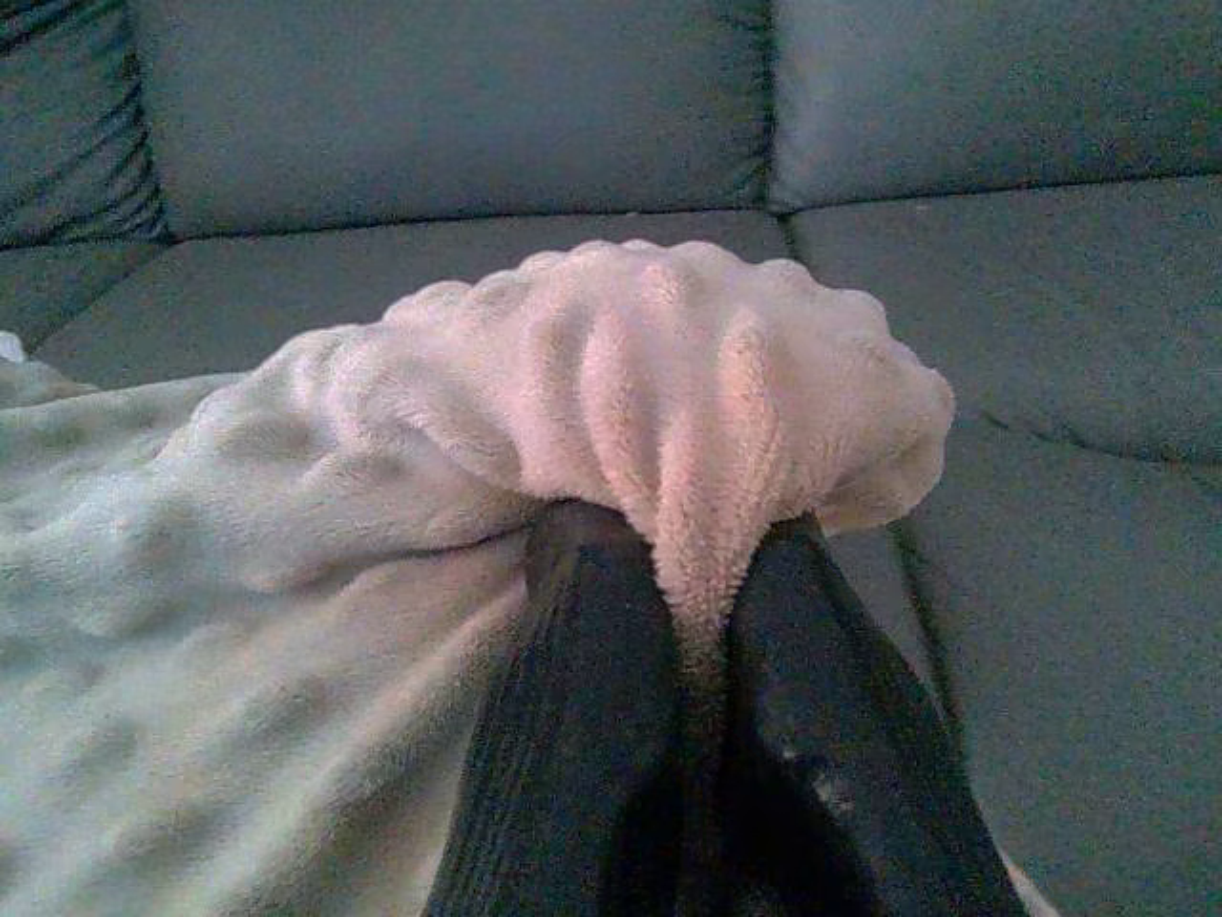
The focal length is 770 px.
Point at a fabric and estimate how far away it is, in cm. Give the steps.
Pixel: (302, 115)
Edge pixels: (149, 118), (766, 118)
Span in pixels = 766 - 149 = 617 px
True span ≈ 49.8 cm
Depth = focal length · true span / span in pixels = 770 · 49.8 / 617 = 62.1 cm
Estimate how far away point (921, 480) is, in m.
0.11
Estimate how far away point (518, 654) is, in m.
0.07
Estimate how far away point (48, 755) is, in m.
0.10
